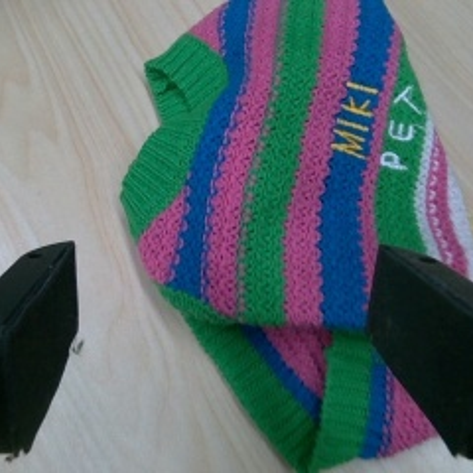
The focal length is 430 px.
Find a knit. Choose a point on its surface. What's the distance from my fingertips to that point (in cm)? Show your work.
Where the fingertips would meet: pixel (214, 261), depth: about 11.2 cm
Knit: pixel (290, 172), depth: about 16.0 cm
Forward = object depth - fingertip depth = 16.0 - 11.2 = 4.8 cm
Right of the fingertips: about 3.2 cm
Down from the fingertips: about -3.0 cm
Straight-line distance = sqrt(forward^2 + right^2 + down^2) = sqrt(4.8^2 + 3.2^2 + (-3.0)^2) = 6.5 cm
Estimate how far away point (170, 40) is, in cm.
22.2
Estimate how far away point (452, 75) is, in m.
0.197
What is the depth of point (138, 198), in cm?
17.4
